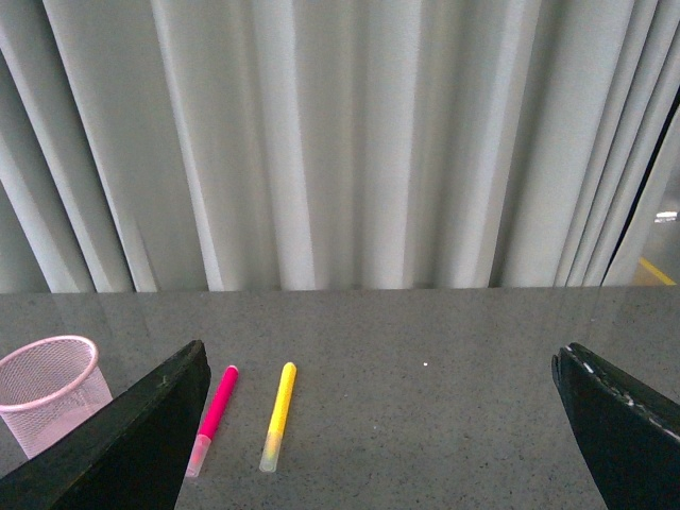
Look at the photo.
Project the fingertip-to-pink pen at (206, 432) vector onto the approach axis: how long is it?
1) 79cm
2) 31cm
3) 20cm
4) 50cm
3) 20cm
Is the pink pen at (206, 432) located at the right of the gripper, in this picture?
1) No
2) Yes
1) No
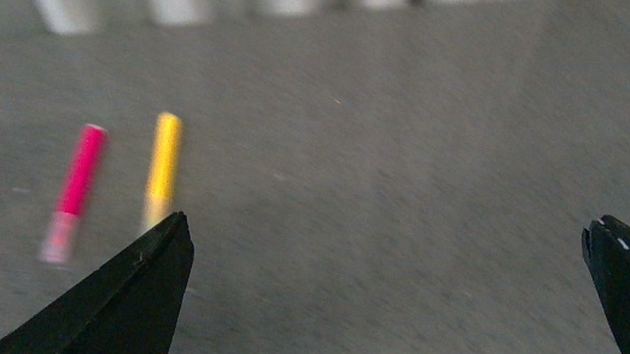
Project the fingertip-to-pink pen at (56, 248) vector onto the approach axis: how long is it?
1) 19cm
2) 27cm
1) 19cm
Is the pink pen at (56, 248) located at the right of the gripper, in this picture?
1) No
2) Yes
1) No
